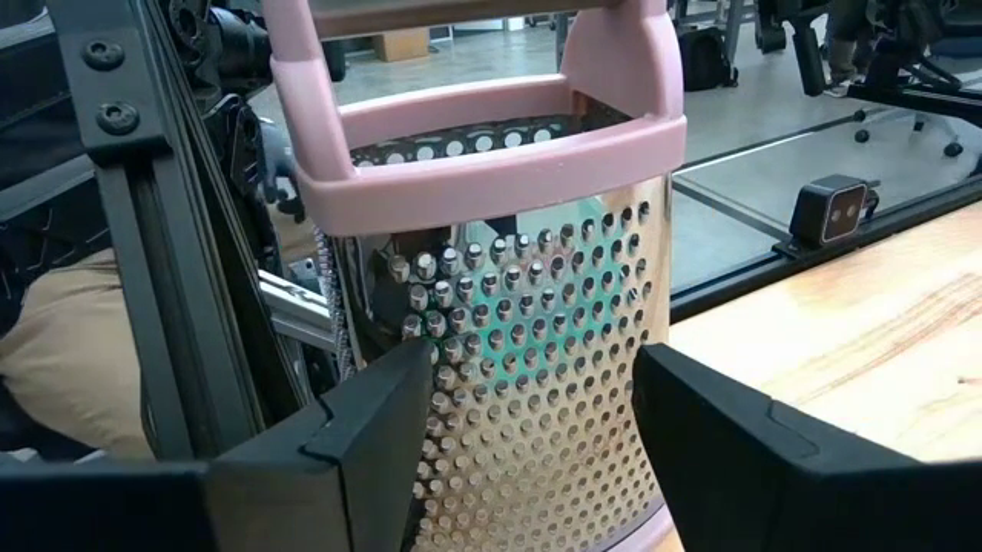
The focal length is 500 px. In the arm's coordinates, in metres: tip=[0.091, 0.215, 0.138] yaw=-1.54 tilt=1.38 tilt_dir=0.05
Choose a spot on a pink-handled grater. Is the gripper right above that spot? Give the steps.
Pink-handled grater: at (522, 292)
Spot straight below the gripper: below the picture
Error right in the picture ≈ -0.002 m
Error up in the picture ≈ 0.033 m
Picture right, in the arm's axes = (cos(yaw), sin(yaw)) = (cos(-1.54), sin(-1.54)) = (0.031, -1.000)
Picture up, in the arm's axes = (-sin(yaw), cos(yaw)) = (1.000, 0.031)
Move = error right × picture right + error up × picture up = -0.002 × (0.031, -1.000) + 0.033 × (1.000, 0.031) = (0.033, 0.003) m
Goal = tip + move = (0.091, 0.215) + (0.033, 0.003) = (0.124, 0.218) m
Distance to move = √(0.033² + 0.003²) = 0.033 m
Lined up (within 0.02 m)? 0.033 ≥ 0.02, so no
